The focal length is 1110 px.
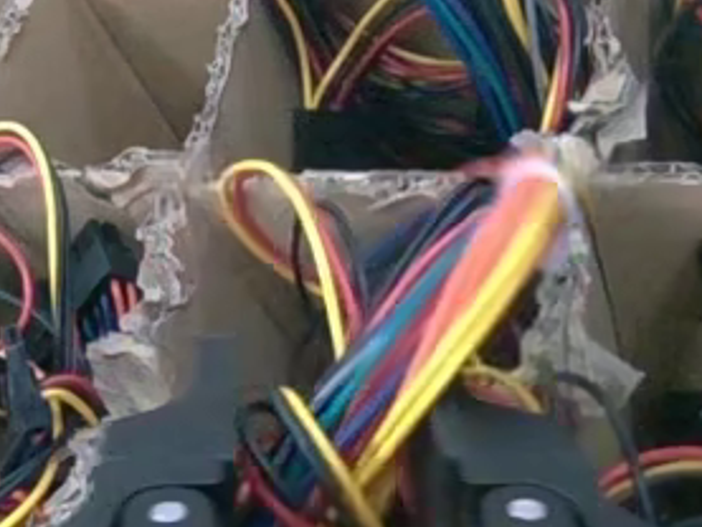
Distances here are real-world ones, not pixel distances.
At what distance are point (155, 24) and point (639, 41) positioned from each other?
0.14m

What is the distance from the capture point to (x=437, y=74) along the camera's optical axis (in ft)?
0.92

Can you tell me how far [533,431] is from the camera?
0.14m

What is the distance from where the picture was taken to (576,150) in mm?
207

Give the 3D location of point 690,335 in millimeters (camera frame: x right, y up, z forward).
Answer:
(63, -14, 214)

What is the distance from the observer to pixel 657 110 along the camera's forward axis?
0.746ft

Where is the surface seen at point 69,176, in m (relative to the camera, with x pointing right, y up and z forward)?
(-0.065, 0.020, 0.250)

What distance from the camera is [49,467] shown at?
0.20 m

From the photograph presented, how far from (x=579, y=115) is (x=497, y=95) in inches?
0.63

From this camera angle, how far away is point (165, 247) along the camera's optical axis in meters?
0.23

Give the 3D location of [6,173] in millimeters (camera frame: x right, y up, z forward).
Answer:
(-81, 21, 255)

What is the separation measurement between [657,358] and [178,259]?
0.10 metres

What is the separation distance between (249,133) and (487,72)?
64mm

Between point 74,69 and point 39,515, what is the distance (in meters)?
0.15

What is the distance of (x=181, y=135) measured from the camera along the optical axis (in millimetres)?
344

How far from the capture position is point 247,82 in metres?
0.26

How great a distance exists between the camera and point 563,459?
128 mm
